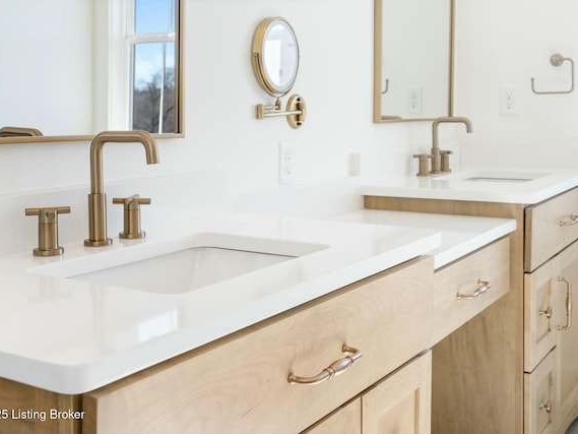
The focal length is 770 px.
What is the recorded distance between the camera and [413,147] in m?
2.59

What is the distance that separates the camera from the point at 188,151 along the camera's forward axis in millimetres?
1600

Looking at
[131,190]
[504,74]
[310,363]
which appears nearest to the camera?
[310,363]

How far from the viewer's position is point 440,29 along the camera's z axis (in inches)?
111

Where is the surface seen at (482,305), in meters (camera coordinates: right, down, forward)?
(0.45, 0.21, 1.82)

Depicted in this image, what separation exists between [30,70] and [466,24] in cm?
211

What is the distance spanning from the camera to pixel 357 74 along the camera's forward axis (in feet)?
7.29

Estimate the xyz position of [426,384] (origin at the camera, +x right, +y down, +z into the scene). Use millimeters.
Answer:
(243, 298, 1371)

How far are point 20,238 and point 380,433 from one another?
65cm

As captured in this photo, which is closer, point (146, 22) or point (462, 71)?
point (146, 22)

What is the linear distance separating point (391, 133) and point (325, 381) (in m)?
1.51

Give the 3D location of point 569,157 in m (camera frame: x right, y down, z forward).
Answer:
(1.01, -0.22, 2.77)

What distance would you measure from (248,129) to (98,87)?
1.65ft

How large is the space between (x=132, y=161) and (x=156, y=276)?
0.92 ft

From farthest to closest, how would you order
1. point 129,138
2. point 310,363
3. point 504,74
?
point 504,74, point 129,138, point 310,363

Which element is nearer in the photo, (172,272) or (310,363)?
(310,363)

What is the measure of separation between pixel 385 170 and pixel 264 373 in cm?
155

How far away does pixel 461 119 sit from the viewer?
2.50m

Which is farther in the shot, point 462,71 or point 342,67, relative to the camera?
point 462,71

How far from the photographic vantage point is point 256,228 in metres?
1.42

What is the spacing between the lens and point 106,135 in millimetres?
1229

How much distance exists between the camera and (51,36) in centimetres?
124

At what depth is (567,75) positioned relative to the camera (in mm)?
2779
